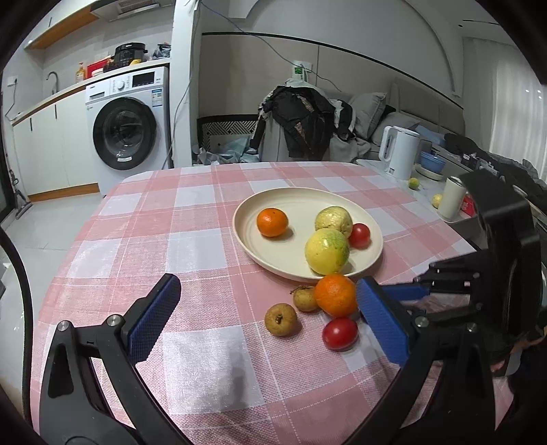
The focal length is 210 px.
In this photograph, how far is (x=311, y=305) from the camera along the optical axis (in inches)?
8.20

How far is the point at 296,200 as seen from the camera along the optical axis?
41.0 centimetres

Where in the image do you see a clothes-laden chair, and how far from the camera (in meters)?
(301, 123), 1.193 meters

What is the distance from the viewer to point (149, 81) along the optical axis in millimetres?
1046

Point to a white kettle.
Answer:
(398, 154)

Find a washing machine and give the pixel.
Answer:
(127,120)

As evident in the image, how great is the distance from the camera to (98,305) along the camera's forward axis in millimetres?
158

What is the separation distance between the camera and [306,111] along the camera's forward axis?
1.186m

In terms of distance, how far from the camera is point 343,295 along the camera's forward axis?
18.6cm

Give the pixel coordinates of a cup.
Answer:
[451,199]
